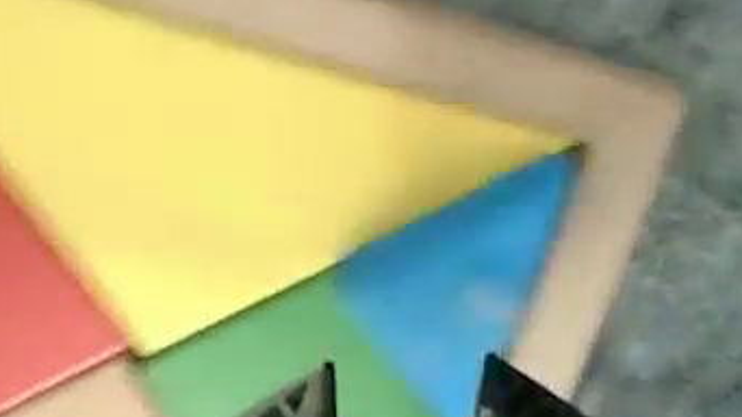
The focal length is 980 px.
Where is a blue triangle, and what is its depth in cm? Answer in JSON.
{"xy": [437, 292], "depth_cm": 14.2}
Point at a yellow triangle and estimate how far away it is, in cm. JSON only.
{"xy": [202, 172], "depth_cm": 13.5}
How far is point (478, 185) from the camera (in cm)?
13.4
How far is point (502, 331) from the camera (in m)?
0.144
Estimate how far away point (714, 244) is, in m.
0.145
